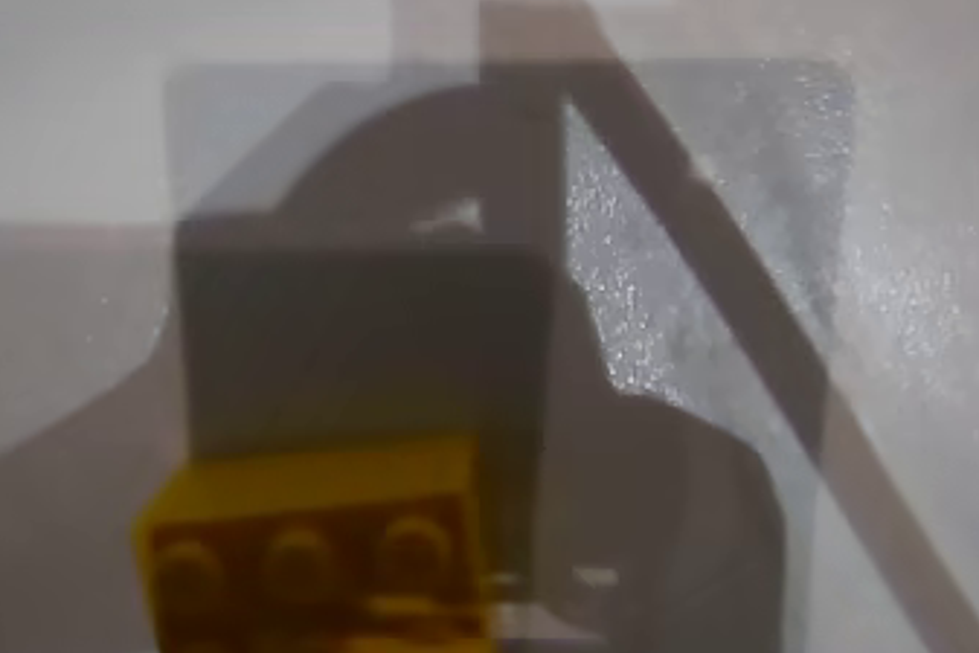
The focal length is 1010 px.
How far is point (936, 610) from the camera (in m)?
0.095
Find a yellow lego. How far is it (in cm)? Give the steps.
Location: (312, 576)
Opposite edges: (148, 593), (483, 562)
Span in pixels = √((483 − 148)² + (593 − 562)²) = 336 px
True span ≈ 2.8 cm
Depth = focal length × true span / span in pixels = 1010 × 2.8 / 336 = 8.4 cm
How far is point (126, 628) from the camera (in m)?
0.096
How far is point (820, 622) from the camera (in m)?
0.095
